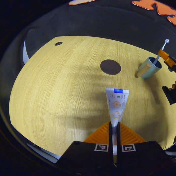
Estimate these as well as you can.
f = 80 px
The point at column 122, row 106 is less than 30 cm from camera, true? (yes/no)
yes

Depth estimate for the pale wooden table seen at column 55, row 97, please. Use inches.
9.5 in

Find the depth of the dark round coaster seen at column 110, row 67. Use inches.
11.4 in

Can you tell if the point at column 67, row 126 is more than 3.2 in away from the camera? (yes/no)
yes

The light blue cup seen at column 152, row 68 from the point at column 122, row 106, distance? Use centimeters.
22.4 cm

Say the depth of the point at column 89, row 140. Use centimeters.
7.7 cm

